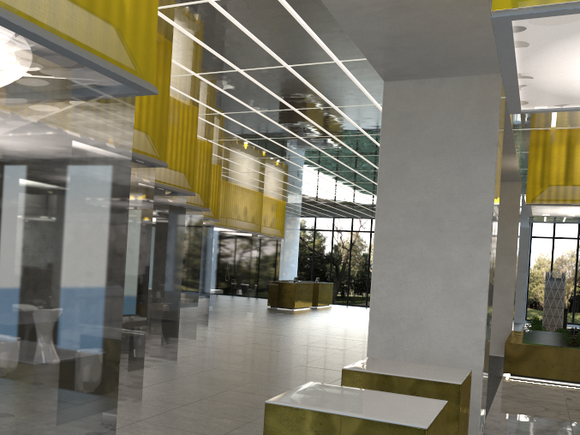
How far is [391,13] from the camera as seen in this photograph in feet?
30.9

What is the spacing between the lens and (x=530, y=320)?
23.5 meters

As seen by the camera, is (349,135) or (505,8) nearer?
(505,8)

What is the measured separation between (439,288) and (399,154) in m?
2.15

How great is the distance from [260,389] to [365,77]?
20.0 feet

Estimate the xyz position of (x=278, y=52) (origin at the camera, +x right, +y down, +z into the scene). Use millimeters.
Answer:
(-228, -2743, 12898)

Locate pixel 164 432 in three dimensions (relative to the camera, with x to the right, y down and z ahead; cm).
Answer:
(-162, 290, 974)

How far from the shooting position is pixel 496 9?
5.75m

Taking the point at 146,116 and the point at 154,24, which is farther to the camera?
the point at 146,116

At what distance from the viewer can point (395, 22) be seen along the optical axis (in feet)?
32.1

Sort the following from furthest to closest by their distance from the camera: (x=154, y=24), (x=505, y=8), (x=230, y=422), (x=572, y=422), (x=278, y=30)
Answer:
(x=572, y=422) > (x=278, y=30) > (x=230, y=422) > (x=154, y=24) > (x=505, y=8)

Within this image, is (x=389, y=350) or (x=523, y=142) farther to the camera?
(x=523, y=142)

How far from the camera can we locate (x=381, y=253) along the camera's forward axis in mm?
12522

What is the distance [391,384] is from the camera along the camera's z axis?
927 centimetres

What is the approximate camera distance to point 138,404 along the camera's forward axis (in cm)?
1135

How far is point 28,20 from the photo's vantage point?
4.88 metres

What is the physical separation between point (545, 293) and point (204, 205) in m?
9.12

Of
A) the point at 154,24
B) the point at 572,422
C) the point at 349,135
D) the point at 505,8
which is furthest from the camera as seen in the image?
the point at 349,135

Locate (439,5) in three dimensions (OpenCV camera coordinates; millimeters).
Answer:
(1570, -2349, 9225)

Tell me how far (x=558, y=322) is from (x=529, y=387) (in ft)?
12.4

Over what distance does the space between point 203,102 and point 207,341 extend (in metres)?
8.07

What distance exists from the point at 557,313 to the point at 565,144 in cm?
473

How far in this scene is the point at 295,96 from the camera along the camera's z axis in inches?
636
